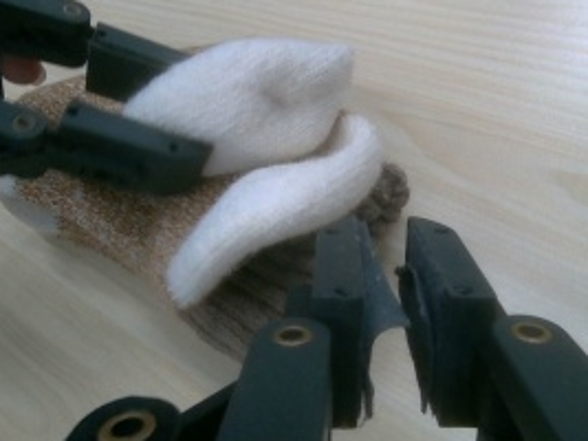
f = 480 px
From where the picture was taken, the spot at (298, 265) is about 0.17m away.
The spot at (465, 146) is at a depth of 0.21m.
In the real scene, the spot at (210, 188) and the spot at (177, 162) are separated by 0.02m, point to point.
